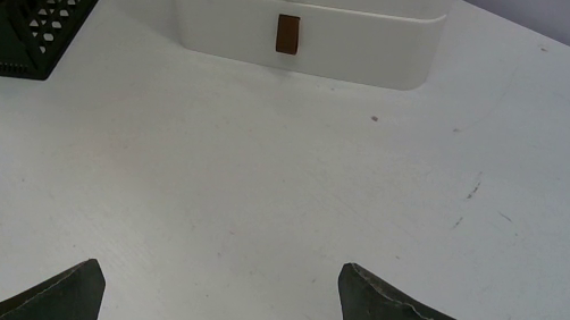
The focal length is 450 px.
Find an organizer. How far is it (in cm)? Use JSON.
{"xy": [343, 13], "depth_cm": 39.1}
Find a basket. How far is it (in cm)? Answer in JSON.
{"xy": [5, 18], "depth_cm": 42.4}
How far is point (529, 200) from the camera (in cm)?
36.3
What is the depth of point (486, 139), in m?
0.400
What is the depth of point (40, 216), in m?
0.390
